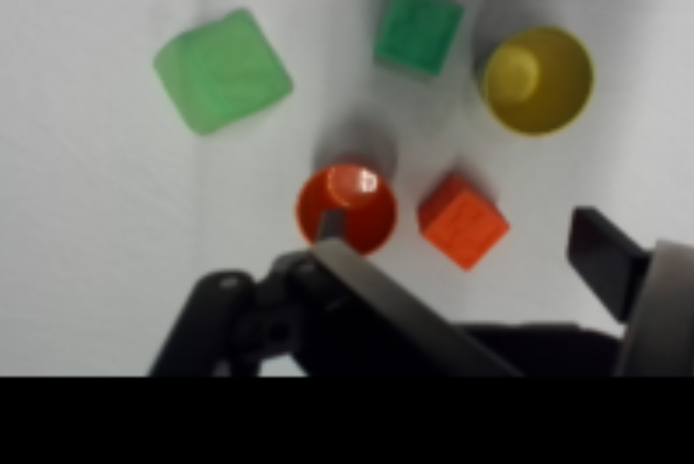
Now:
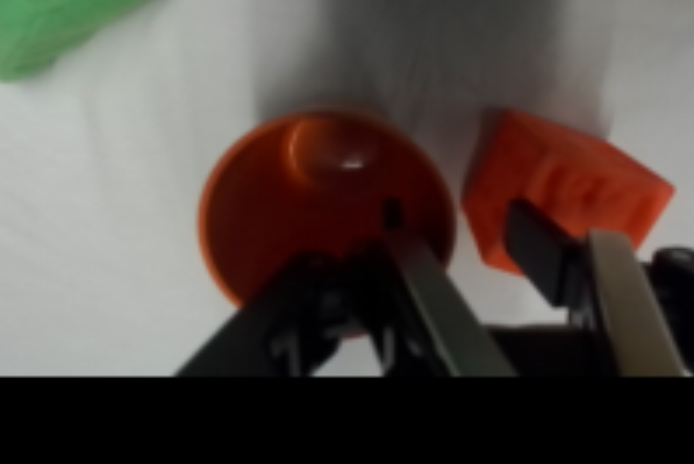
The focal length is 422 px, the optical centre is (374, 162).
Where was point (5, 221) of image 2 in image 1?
[175, 202]
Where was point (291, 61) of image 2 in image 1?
[334, 135]
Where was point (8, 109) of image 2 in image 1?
[192, 146]
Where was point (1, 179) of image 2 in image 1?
[179, 180]
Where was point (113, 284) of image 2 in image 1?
[224, 241]
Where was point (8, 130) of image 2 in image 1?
[189, 156]
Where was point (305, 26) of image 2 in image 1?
[343, 120]
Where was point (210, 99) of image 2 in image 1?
[292, 150]
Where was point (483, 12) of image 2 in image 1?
[428, 121]
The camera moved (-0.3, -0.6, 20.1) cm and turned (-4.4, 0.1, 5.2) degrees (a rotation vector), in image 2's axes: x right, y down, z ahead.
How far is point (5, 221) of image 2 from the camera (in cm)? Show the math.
Match in image 1: (175, 202)
Lens distortion: small
Without the rotation = (175, 202) rotated by (4.4, -0.1, -5.2) degrees = (178, 187)
Disparity in x = 178 − 5 = 173 px
Pixels from centre = 178 − 374 = -196 px
Depth = (focal length × move right − pixels from centre × move ahead) ÷ disparity = (422 × (-0.3) − (-196) × 20.1) ÷ 173 = (-126.6 − (-3939.6)) ÷ 173 = 3813 ÷ 173 = 22.0 cm
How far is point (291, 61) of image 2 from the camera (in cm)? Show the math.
Match in image 1: (334, 135)
Lens distortion: small
Without the rotation = (334, 135) rotated by (4.4, -0.1, -5.2) degrees = (329, 106)
Disparity in y = 106 − 61 = 45 px
Pixels from centre = 106 − 162 = -56 px
Depth = (focal length × move down − pixels from centre × move ahead) ÷ disparity = (422 × (-0.6) − (-56) × 20.1) ÷ 45 = (-253.2 − (-1125.6)) ÷ 45 = 872.4 ÷ 45 = 19.4 cm
